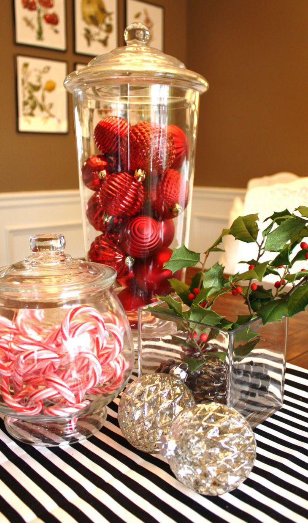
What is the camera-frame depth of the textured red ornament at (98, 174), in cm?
85.0
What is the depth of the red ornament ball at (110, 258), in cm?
84.0
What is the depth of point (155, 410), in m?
0.523
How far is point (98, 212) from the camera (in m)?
0.855
